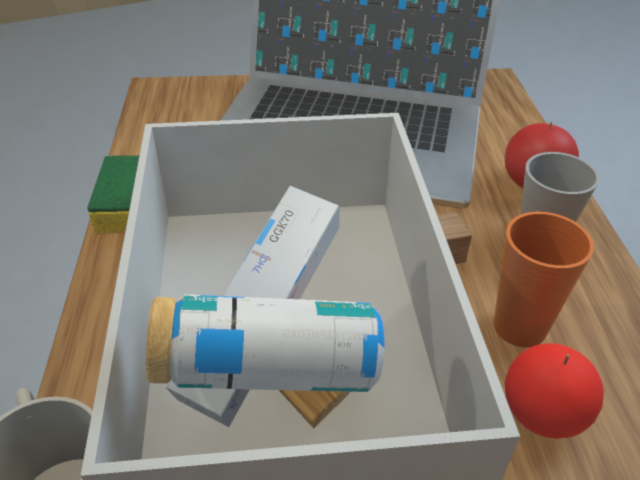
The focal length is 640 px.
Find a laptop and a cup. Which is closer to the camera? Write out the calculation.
Laptop: pixel (378, 73), depth: about 91.1 cm
Cup: pixel (560, 178), depth: about 69.6 cm
Compare the depths: 69.6 < 91.1
Closer to the camera: cup
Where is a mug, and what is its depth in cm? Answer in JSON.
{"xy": [43, 438], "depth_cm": 47.1}
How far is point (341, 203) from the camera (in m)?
0.736
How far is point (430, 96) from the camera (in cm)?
90.7
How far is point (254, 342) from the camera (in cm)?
40.8
